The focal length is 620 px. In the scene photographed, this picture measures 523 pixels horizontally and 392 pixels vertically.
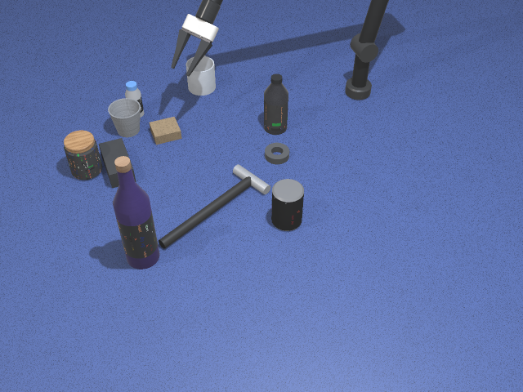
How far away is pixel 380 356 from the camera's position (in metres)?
1.254

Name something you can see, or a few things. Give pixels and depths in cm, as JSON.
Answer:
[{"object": "can", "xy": [287, 204], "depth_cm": 140.9}, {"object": "jar", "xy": [82, 154], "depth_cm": 153.2}]

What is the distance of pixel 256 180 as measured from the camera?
1.562 metres

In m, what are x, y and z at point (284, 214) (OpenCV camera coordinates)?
(0.054, 0.043, 1.434)

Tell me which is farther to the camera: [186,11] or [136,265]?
[186,11]

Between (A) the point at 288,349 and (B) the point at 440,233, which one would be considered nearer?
(A) the point at 288,349

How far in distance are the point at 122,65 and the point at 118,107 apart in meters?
0.292

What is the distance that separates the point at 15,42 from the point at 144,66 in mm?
458

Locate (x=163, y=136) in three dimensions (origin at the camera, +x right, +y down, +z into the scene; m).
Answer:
(-0.265, -0.161, 1.681)

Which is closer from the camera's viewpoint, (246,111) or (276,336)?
(276,336)

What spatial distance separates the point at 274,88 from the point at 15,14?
3.586 ft

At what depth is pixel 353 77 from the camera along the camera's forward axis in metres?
1.804

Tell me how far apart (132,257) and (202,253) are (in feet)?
0.526

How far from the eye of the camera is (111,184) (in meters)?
1.566

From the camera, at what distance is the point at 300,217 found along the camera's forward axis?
1466 mm

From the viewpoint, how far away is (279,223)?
1465 mm

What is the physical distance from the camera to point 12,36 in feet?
6.759

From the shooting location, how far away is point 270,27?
2.104 metres
